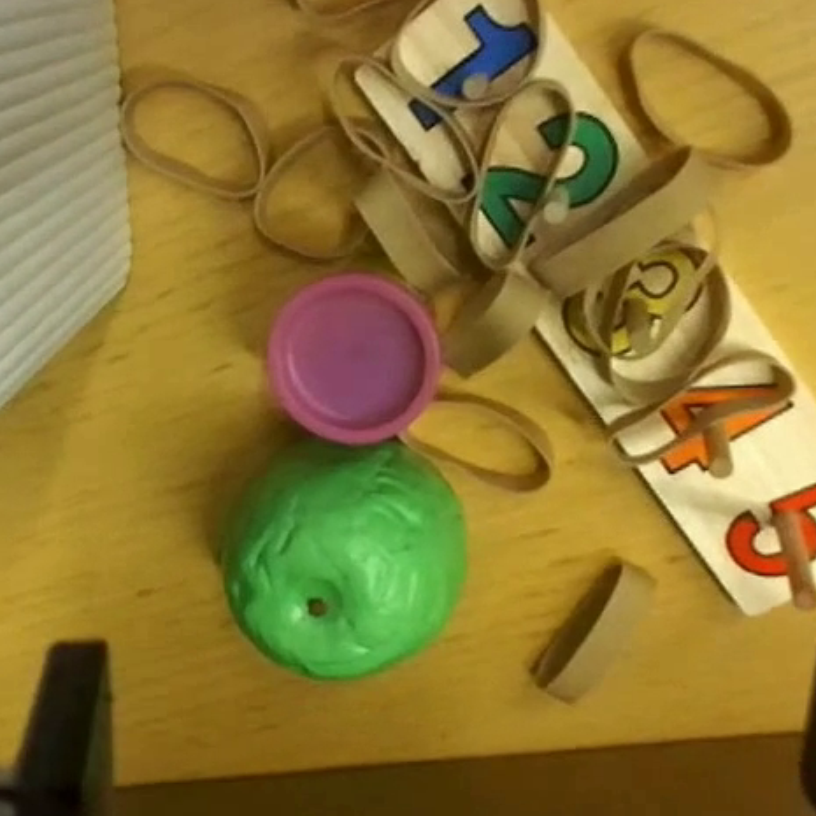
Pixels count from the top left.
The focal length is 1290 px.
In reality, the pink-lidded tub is 50 mm wide.
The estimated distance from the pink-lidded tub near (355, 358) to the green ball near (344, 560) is 60 mm.
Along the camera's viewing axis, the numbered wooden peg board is 409 mm out.
